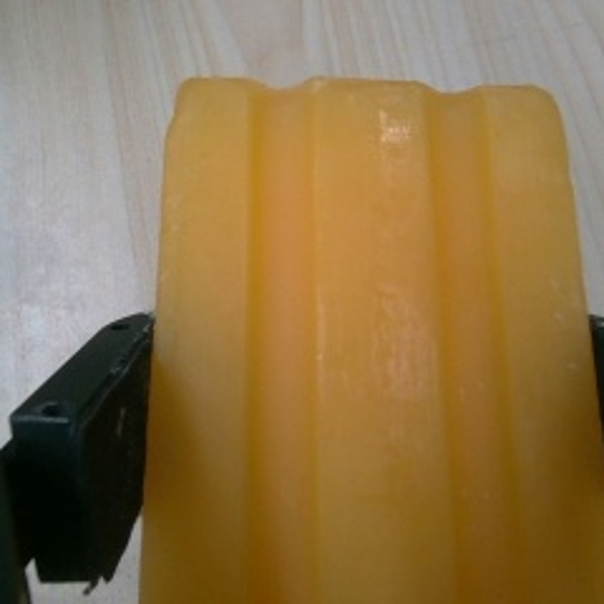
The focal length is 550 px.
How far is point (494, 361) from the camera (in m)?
0.082
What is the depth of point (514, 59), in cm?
20.2
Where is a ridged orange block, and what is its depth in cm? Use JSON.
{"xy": [376, 454], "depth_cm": 7.8}
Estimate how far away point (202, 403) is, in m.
0.081
